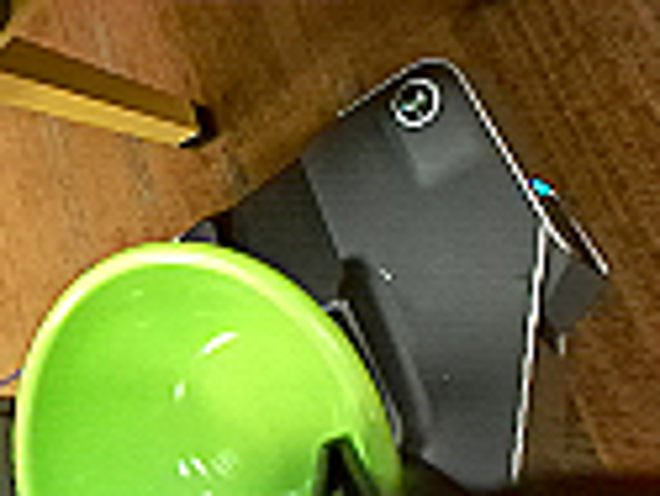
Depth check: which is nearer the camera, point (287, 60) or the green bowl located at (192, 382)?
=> The green bowl located at (192, 382) is closer to the camera.
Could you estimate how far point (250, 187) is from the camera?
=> Its depth is about 102.8 cm.
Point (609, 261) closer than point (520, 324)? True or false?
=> false
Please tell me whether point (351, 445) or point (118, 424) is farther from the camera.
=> Point (118, 424) is deeper.
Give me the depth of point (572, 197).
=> I'd estimate 73.4 cm.
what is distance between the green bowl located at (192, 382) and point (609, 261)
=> Approximately 70.4 cm.
